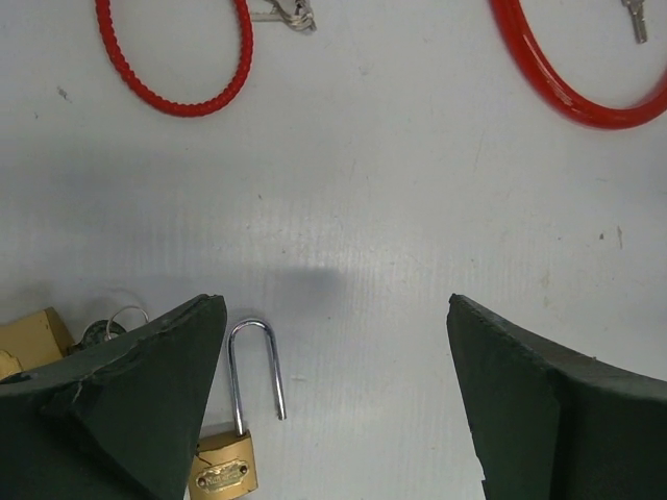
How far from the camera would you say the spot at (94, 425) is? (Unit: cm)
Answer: 7.1 centimeters
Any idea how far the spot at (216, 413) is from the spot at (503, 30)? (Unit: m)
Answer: 0.254 meters
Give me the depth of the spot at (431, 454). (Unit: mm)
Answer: 228 millimeters
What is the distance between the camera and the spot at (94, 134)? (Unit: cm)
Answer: 17.0 centimeters
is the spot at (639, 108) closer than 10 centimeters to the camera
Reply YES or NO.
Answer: NO
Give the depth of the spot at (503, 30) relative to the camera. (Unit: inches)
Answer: 9.0 inches
